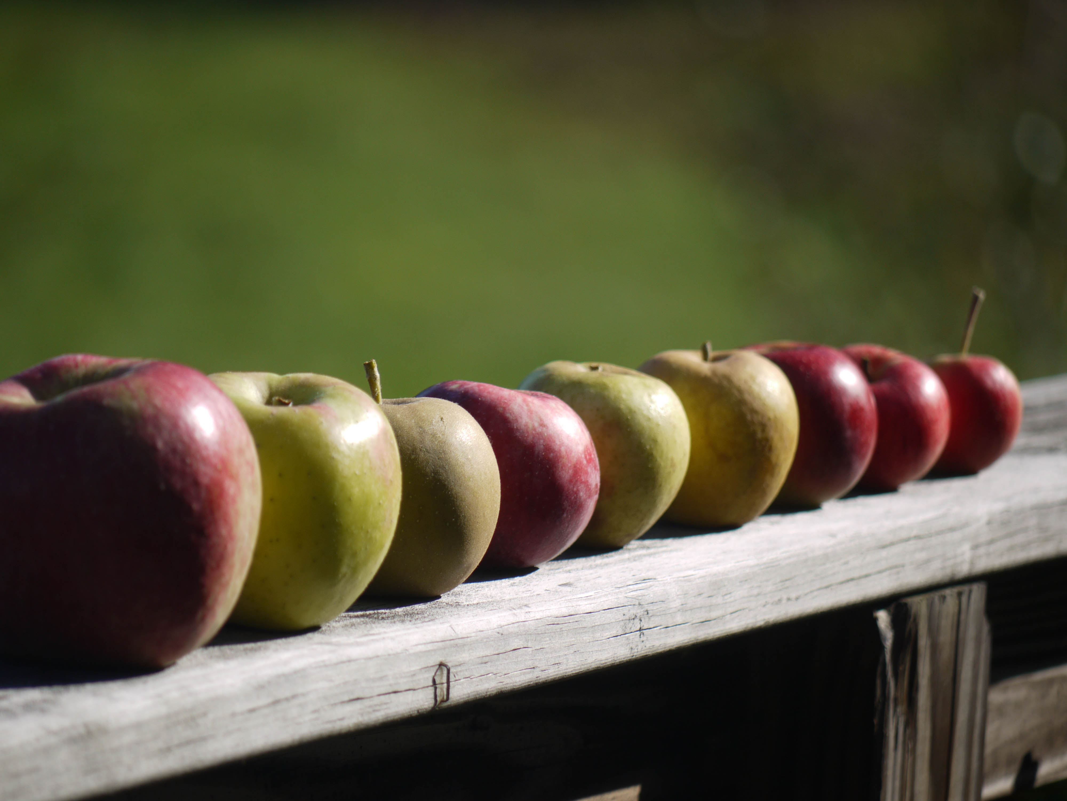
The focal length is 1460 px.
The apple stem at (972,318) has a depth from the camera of 696mm.
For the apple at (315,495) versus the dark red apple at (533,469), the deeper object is the dark red apple.
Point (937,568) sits 538mm from the camera.
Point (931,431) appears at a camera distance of 612mm.
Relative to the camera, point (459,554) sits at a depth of 435mm.
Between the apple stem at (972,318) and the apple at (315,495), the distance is 408mm.
